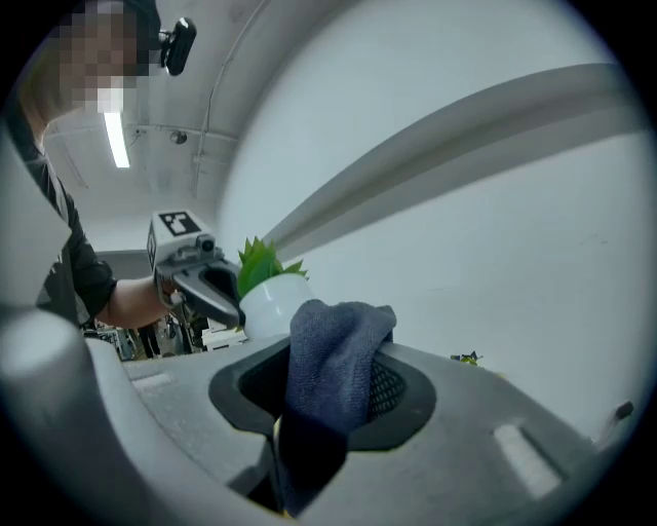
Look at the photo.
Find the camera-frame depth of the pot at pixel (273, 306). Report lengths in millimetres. 142 mm.
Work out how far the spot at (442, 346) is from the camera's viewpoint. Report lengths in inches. 16.0 in.
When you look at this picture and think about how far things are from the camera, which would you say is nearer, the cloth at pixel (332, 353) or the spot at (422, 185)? The cloth at pixel (332, 353).
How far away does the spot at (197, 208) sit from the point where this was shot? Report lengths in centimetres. 249.8 cm.
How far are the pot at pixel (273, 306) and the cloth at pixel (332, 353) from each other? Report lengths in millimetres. 81 mm.
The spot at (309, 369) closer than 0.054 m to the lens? No.
